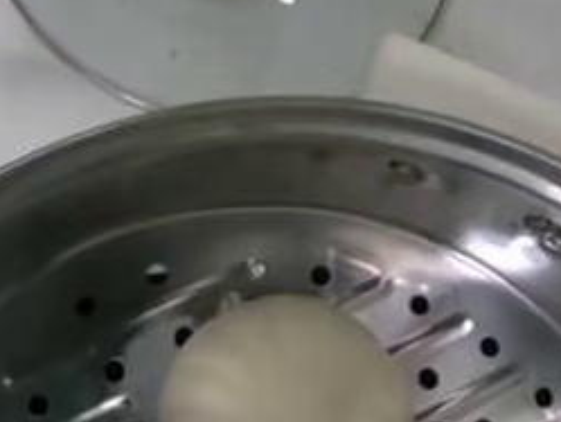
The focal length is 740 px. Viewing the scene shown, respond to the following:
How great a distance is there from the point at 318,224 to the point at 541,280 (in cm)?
7.1

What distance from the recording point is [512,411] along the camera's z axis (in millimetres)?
242

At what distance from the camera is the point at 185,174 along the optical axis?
0.201 meters

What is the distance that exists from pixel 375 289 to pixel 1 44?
0.274m

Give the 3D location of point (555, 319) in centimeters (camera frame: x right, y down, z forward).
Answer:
(8.8, 3.5, 23.8)

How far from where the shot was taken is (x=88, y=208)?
0.198m

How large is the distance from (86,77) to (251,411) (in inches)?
10.62

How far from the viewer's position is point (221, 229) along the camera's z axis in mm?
240

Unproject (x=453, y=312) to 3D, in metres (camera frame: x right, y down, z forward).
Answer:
(0.057, 0.034, 0.245)

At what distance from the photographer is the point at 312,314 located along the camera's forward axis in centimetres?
21.3

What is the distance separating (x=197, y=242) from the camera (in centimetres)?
24.0

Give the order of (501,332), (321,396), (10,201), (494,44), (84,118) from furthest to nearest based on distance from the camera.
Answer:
(494,44)
(84,118)
(501,332)
(321,396)
(10,201)

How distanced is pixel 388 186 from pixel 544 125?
51 mm

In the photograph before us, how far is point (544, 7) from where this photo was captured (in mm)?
466

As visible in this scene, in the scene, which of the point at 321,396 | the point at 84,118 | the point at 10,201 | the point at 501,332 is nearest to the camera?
the point at 10,201

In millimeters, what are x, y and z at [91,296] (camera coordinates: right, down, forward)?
(-61, 28, 234)

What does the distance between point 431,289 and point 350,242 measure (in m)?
0.031

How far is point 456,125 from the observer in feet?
0.638

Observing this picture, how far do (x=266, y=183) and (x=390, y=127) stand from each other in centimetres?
4.4

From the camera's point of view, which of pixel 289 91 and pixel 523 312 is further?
pixel 289 91

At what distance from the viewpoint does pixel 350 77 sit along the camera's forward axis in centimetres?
42.8

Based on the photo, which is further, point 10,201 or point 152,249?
point 152,249

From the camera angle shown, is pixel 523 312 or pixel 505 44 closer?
pixel 523 312
